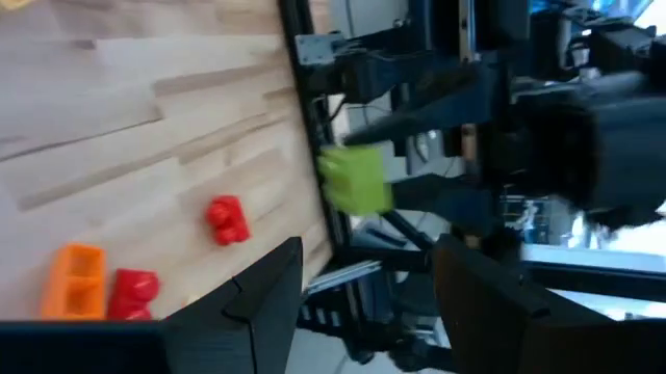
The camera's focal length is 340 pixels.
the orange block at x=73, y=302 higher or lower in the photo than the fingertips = lower
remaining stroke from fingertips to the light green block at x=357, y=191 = 57 mm
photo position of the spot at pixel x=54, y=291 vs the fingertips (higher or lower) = lower
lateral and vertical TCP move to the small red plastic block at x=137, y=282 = left: 207 mm, then down: 143 mm
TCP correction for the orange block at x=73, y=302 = left: 229 mm, then down: 127 mm
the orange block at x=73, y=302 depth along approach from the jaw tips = 131 mm
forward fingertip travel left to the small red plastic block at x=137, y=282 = 182 mm
